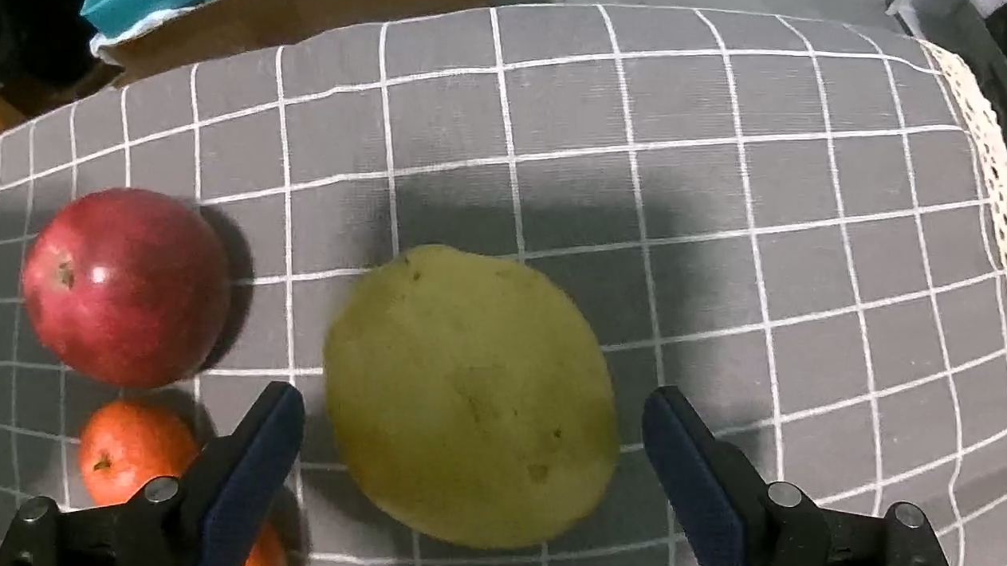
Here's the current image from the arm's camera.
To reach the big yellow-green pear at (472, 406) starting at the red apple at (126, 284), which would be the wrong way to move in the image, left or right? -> Left
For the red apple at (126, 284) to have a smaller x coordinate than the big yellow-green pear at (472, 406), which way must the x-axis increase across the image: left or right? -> Right
